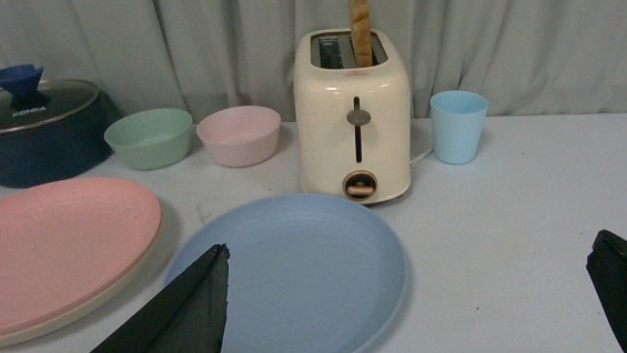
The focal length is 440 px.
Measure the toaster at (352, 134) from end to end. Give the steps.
Physical size: about 19.8 cm
Endpoints: (352, 44), (352, 200)
Apparent size = 200 - 44 = 156 px
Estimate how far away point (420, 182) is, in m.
0.58
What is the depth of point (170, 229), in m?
0.51
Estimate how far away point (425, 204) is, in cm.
53.9
